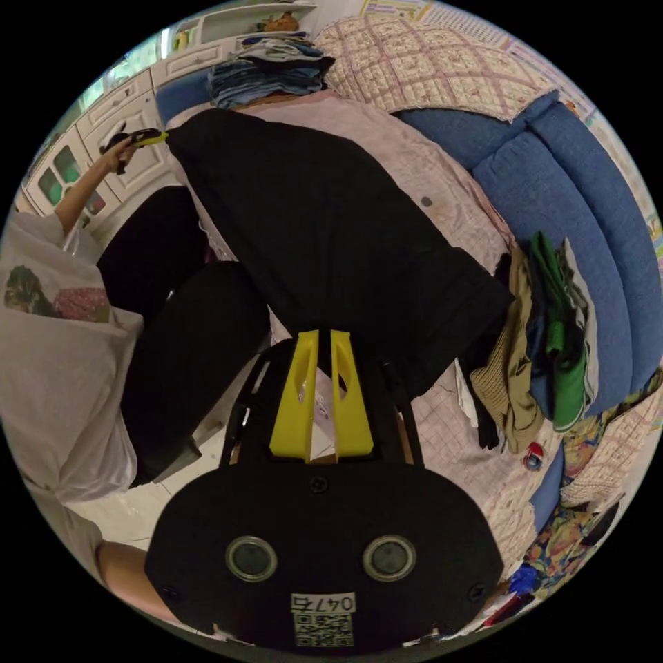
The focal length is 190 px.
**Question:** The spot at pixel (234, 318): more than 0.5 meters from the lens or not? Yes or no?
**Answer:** No

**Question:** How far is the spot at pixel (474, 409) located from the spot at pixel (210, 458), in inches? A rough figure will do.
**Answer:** Approximately 43 inches

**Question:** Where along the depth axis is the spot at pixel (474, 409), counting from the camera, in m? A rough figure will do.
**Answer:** Approximately 0.29 meters

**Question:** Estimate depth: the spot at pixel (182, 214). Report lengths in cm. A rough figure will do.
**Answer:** Approximately 29 centimeters

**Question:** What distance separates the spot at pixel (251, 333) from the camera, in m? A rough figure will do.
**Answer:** Approximately 0.30 meters

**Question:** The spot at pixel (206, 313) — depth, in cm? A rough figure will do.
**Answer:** Approximately 25 centimeters

